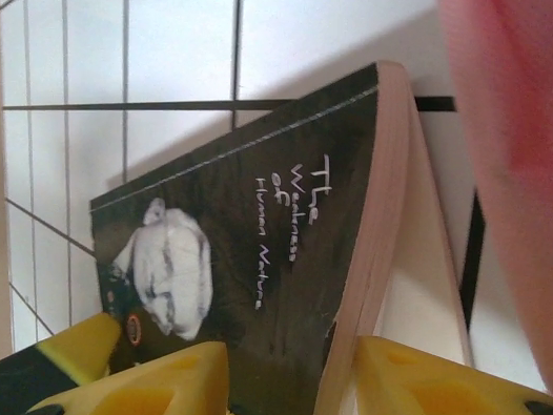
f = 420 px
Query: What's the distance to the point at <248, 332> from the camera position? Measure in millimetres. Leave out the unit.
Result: 139
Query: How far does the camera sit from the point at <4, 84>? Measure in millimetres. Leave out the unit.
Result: 437
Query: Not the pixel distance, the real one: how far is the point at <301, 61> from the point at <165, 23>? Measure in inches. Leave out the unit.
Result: 3.7
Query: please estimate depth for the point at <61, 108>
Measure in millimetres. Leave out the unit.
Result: 315
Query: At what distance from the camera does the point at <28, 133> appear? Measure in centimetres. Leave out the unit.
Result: 38.2
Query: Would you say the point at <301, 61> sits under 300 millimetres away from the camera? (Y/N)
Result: Y.
